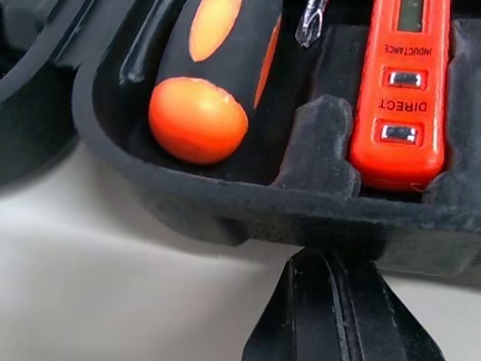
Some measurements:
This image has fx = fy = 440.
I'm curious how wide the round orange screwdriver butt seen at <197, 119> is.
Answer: 0.9 in
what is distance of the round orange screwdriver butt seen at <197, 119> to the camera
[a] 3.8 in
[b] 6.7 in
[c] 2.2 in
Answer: [a] 3.8 in
